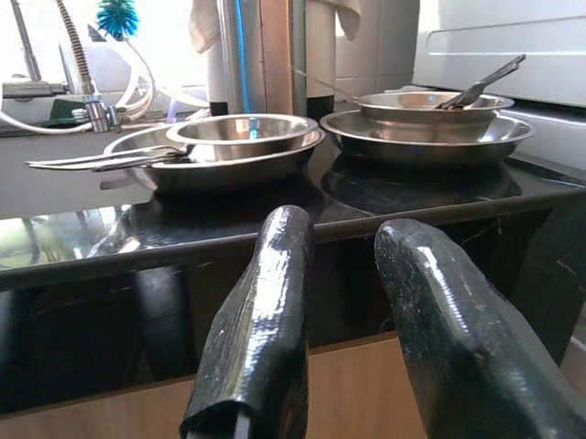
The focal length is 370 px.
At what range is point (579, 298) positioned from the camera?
337mm

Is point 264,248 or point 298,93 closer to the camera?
point 264,248

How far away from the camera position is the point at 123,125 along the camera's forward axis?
56.9 centimetres

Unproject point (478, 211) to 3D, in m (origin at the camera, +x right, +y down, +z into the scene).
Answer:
(0.135, -0.003, 0.266)

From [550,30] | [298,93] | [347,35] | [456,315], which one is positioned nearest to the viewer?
[456,315]

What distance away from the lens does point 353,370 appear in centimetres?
33.7

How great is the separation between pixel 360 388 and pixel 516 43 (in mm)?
415

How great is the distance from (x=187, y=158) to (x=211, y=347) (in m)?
0.254

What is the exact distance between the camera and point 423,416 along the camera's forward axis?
0.072 metres

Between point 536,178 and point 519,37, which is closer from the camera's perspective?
point 536,178

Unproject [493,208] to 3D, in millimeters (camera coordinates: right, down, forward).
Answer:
(147, -5, 269)

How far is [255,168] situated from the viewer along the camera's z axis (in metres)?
0.269

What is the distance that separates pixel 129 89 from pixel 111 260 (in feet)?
1.744

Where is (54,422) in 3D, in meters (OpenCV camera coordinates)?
(-0.182, 0.158, 0.281)

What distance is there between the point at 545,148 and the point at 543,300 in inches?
6.56

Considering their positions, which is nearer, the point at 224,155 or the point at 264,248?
the point at 264,248

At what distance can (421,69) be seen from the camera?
605 mm

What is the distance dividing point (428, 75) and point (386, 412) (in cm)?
49.5

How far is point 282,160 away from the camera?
27.6cm

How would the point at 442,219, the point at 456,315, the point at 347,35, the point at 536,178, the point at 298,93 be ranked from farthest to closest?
the point at 347,35 → the point at 298,93 → the point at 536,178 → the point at 442,219 → the point at 456,315

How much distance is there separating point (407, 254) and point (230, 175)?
205 millimetres

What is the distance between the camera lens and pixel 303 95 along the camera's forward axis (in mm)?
501

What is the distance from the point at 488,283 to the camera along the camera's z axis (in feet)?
0.218
